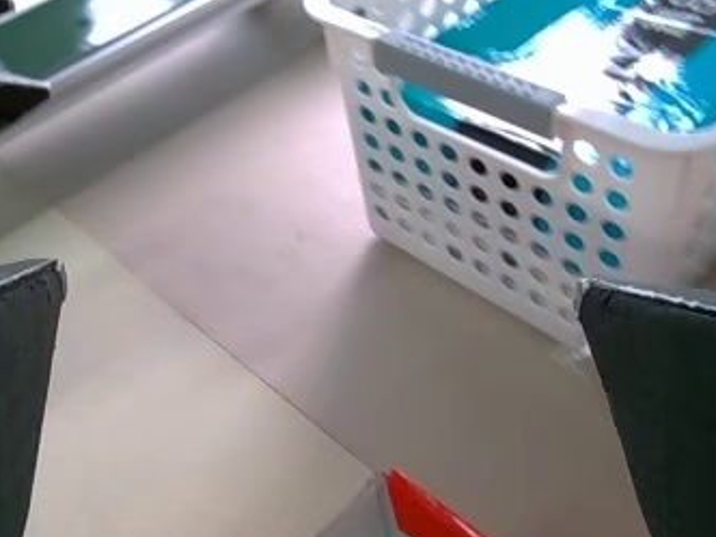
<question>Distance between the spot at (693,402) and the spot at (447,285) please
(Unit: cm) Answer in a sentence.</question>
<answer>Going straight from the spot at (693,402) to the spot at (447,285) covers 32.9 centimetres.</answer>
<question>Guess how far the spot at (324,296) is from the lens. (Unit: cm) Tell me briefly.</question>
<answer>The depth of the spot at (324,296) is 41.4 centimetres.</answer>
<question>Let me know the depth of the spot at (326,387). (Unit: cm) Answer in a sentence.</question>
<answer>From the viewpoint of this photo, the spot at (326,387) is 37.5 centimetres away.</answer>
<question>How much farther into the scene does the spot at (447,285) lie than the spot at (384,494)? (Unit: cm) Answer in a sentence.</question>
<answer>The spot at (447,285) sits deeper in the scene than the spot at (384,494), by 16.7 centimetres.</answer>
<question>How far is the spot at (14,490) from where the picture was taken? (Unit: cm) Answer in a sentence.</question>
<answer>The distance between the lens and the spot at (14,490) is 7.9 centimetres.</answer>
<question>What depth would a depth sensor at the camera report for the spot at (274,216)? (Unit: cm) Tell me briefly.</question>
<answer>The scene depth at the spot at (274,216) is 46.0 centimetres.</answer>
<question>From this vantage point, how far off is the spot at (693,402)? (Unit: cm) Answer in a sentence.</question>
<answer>In this image, the depth of the spot at (693,402) is roughly 8.3 centimetres.</answer>
